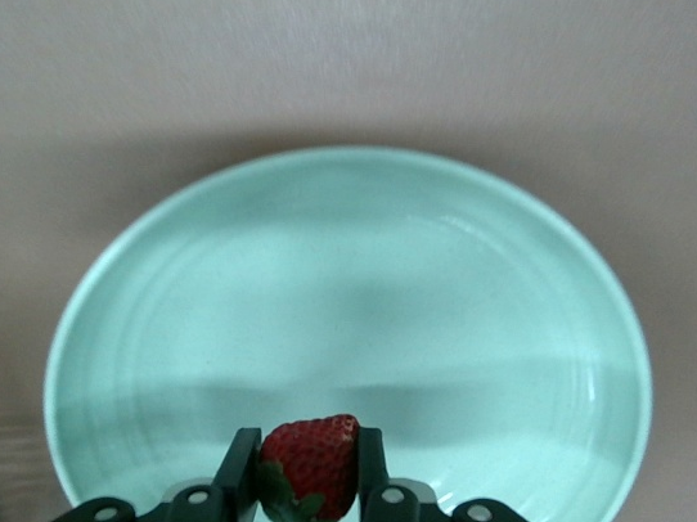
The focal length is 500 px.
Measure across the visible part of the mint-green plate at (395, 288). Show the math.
Actual size ~ 17.7 cm
Opposite edges: (66, 311), (648, 367)
Apparent size = sqrt((648 - 66)**2 + (367 - 311)**2) = 585 px
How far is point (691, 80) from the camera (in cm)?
14.8
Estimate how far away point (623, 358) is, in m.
0.156
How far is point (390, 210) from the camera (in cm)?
15.7
